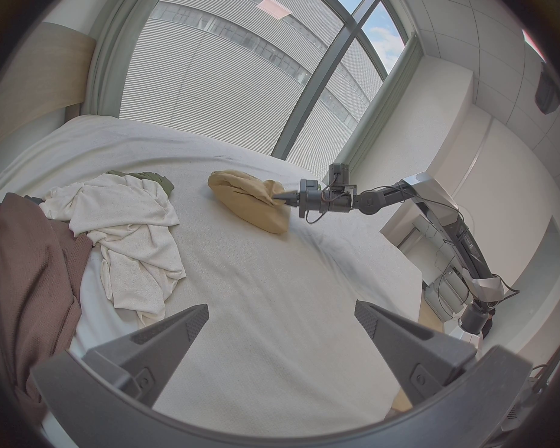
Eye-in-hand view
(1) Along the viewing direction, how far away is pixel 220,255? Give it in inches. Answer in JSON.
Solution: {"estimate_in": 10.6}
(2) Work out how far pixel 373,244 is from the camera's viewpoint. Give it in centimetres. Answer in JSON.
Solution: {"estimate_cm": 71.6}
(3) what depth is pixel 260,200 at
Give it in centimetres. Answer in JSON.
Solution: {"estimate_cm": 37.8}
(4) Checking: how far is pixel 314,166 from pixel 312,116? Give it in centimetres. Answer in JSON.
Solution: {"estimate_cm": 55.8}
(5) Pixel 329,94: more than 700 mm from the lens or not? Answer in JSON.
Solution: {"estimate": true}
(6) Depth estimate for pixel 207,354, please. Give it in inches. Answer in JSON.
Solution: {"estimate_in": 5.5}
